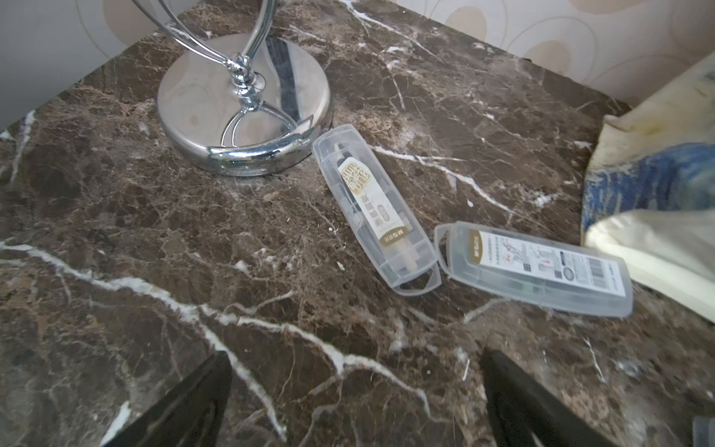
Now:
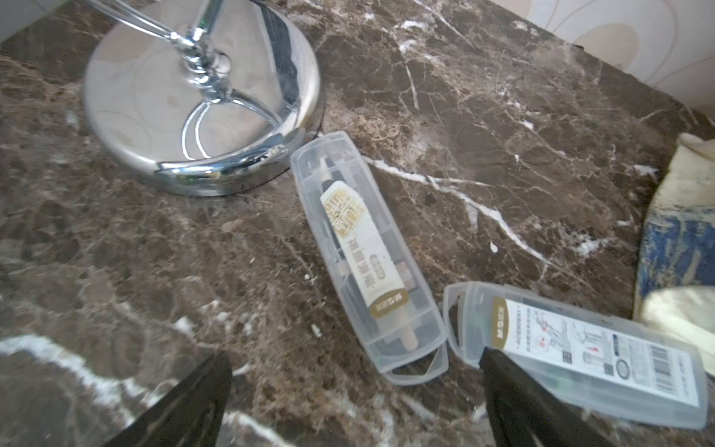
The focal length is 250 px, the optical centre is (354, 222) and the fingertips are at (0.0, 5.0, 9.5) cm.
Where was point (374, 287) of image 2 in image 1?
[382, 226]
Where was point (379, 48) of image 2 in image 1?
[371, 67]
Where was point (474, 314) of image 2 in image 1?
[457, 243]
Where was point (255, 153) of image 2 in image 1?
[283, 142]
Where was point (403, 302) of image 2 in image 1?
[404, 235]
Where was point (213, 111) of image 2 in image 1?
[249, 116]
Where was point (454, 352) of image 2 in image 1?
[444, 271]
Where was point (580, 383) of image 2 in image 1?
[538, 284]
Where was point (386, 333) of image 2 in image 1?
[393, 257]
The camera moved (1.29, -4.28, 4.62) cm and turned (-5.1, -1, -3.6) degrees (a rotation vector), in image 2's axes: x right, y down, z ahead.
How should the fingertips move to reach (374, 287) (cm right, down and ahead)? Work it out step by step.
Match in image 1: (382, 226)
Lens distortion: small
Without the rotation = (382, 226) rotated by (5.1, 1, 3.6) degrees = (387, 206)
Shift in y = 206 - 287 = -81 px
Pixels from centre = 206 - 222 = -16 px
Depth = (focal length * move down - pixels from centre * move ahead) / shift = (250 * (-4.28) - (-16) * 4.62) / (-81) = (-1070 - (-73.92)) / (-81) = -996.08 / (-81) = 12.3 cm
Right of the camera ≈ 1.0 cm
Down from the camera ≈ 3.0 cm
From the fingertips = (right, down, depth) - fingertips = (1.0, 3.0, 12.3) - (0.0, 5.0, 9.5) = (1.0, -2.0, 2.8) cm
Between the fingers? no
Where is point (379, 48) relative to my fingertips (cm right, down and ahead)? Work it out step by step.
Match in image 1: (371, 67)
Lens distortion: small, but non-square pixels can throw off triangulation
Depth ≈ 20.8 cm
Right of the camera ≈ 2.1 cm
Down from the camera ≈ -13.6 cm
From the fingertips = (right, down, depth) - fingertips = (2.1, -13.6, 20.8) - (0.0, 5.0, 9.5) = (2.1, -18.6, 11.3) cm
Between the fingers? no
